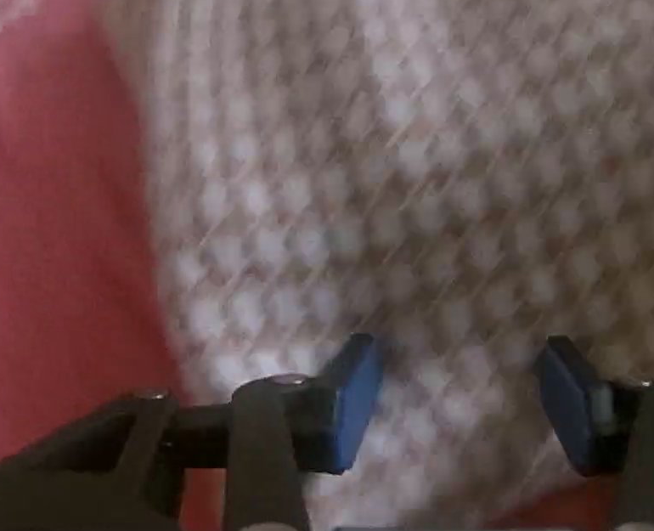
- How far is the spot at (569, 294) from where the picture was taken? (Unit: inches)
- 5.3 inches
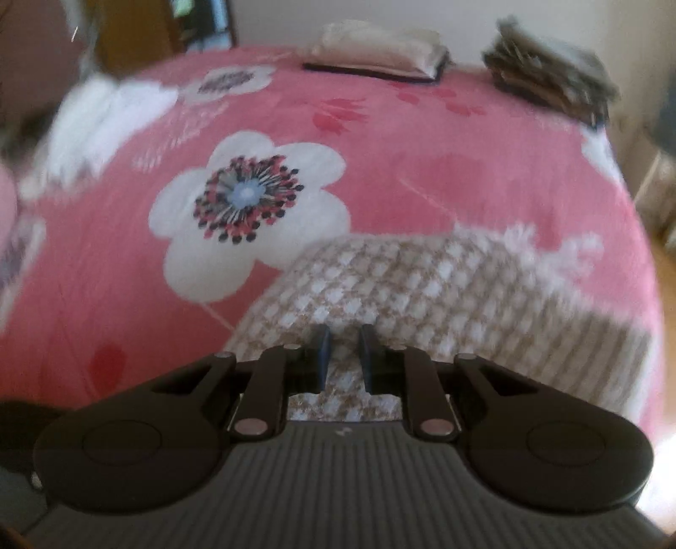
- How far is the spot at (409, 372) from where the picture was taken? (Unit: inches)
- 3.2 inches
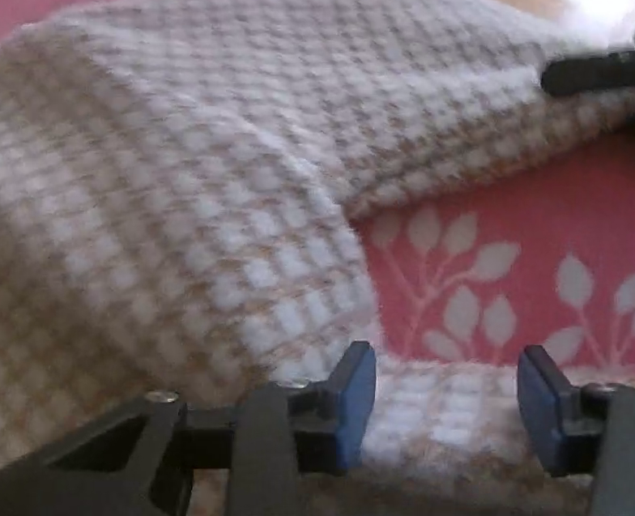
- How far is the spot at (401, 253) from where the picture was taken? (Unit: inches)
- 8.3 inches
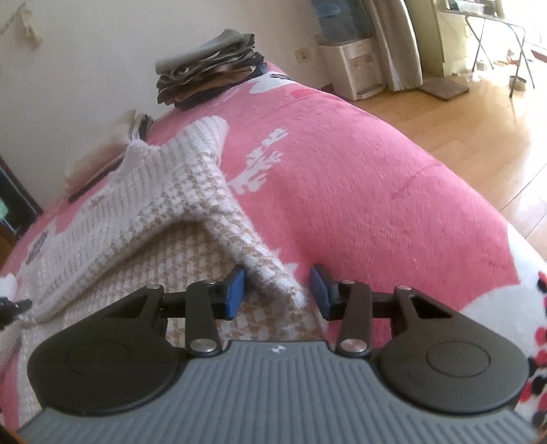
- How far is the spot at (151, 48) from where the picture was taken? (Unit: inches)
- 42.4 inches
